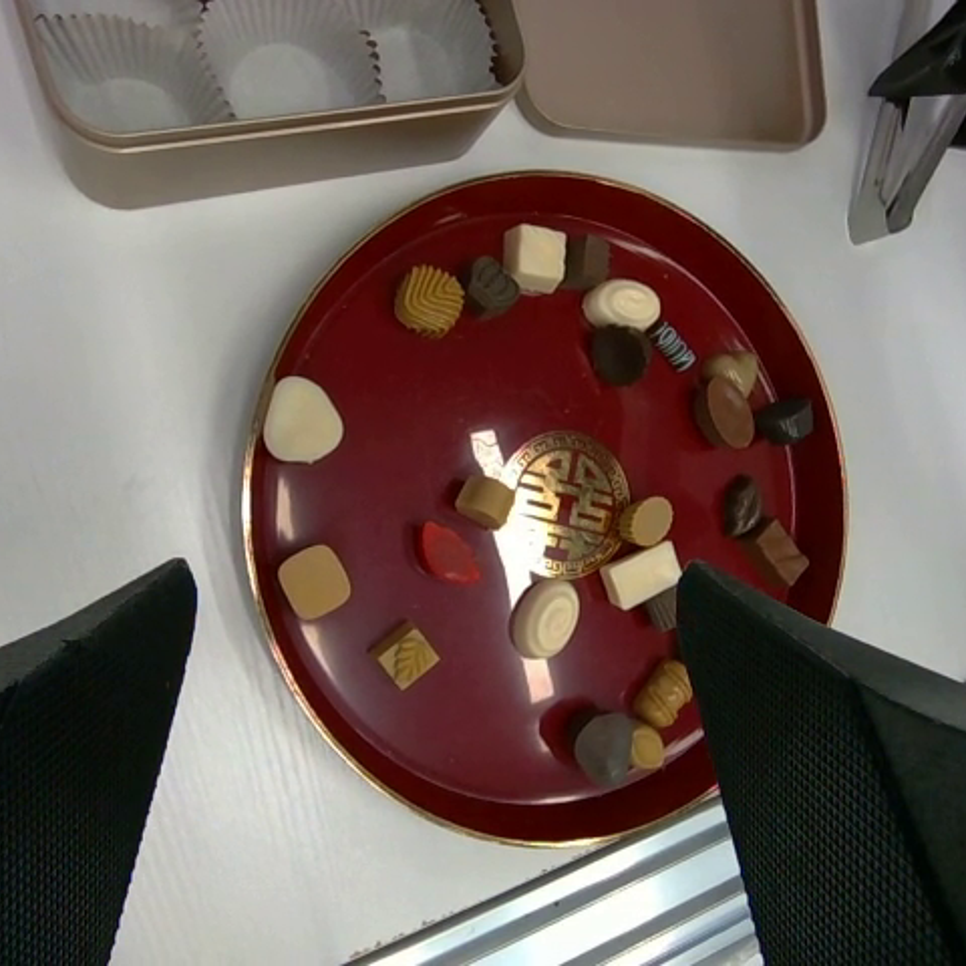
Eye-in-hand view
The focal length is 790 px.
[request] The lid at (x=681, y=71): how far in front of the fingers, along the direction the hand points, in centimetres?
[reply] 34.6
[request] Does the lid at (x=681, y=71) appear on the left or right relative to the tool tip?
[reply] right
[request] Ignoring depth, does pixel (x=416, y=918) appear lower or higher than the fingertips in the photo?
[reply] lower
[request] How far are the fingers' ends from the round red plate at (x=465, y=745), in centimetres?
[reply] 22.6
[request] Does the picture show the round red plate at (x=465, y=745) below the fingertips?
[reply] yes
